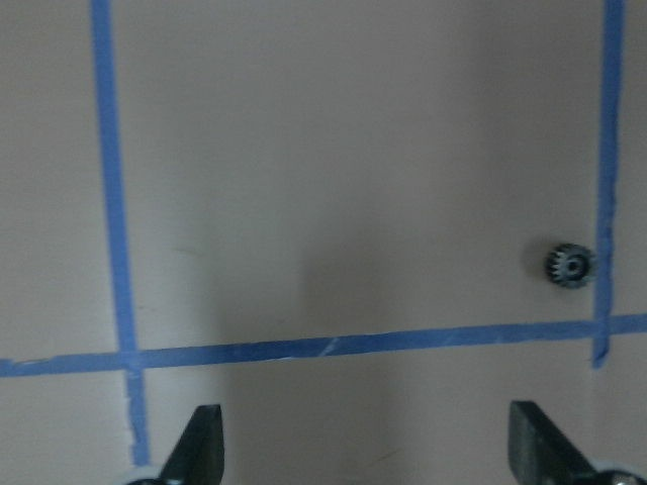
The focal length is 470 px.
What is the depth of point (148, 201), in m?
0.235
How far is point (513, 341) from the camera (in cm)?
24.0
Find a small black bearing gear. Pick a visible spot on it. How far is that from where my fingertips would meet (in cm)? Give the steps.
Where the fingertips would meet: at (362, 412), depth ≈ 16.0 cm
Small black bearing gear: at (571, 265), depth ≈ 23.3 cm
Ahead = object depth − fingertip depth = 23.3 − 16.0 = 7.3 cm
Right of the fingertips ≈ 11.0 cm
Down from the fingertips ≈ -4.7 cm
Distance = √(ahead² + right² + down²) = √(7.3² + 11.0² + (-4.7)²) = 14.0 cm
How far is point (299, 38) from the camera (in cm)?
22.5
